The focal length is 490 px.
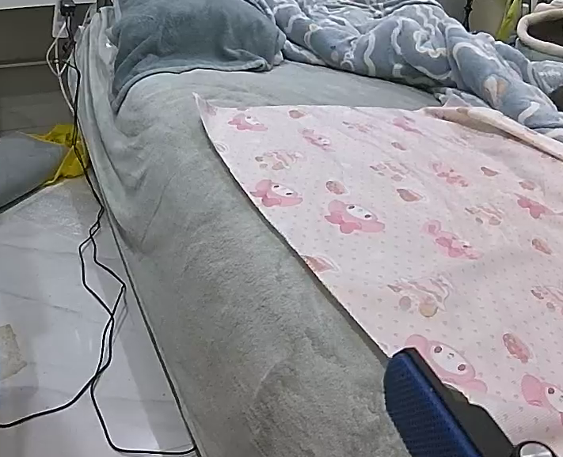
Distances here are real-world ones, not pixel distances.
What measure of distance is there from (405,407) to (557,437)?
0.769ft

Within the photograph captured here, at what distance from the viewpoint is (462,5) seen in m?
2.403

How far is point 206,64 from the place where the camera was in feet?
3.310

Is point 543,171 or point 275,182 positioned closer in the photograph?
point 275,182

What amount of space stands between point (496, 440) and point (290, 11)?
51.87 inches

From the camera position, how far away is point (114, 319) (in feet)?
3.036

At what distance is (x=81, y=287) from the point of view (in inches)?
38.83

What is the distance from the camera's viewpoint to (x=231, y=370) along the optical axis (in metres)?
0.474

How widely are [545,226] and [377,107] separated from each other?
0.452 meters

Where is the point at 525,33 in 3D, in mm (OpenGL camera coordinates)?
(1138, 841, -1872)

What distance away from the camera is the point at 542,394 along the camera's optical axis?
297 mm

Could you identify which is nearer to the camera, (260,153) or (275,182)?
(275,182)

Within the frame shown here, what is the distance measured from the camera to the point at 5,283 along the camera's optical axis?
94.7 cm

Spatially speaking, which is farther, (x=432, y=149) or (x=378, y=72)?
(x=378, y=72)

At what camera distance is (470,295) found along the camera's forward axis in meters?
0.390

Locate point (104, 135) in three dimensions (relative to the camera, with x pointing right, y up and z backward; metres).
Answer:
(-0.403, 0.216, -1.057)

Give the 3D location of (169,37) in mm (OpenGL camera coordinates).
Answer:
(-242, 434, -1022)

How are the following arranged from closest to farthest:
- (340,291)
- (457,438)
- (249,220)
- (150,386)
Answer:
(457,438) → (340,291) → (249,220) → (150,386)

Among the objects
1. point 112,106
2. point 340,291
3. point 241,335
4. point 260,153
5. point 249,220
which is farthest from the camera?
point 112,106

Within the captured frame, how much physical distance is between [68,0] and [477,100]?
121.1 cm

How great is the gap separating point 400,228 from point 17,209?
1.124 m

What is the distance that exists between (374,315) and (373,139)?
15.53 inches

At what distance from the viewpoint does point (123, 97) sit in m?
0.967
